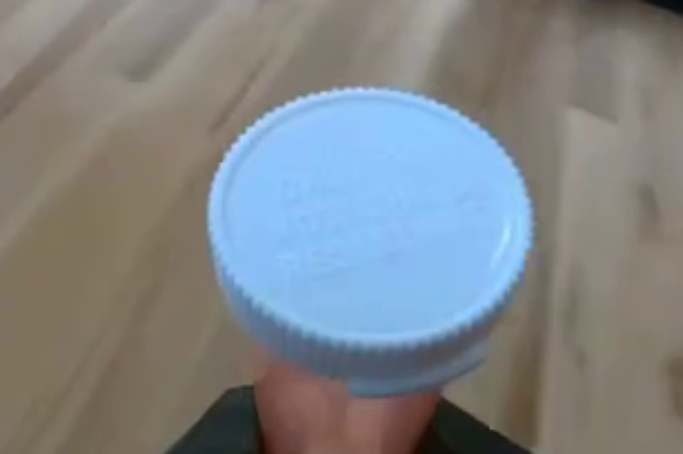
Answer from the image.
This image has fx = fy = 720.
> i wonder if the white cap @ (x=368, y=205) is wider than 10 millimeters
yes
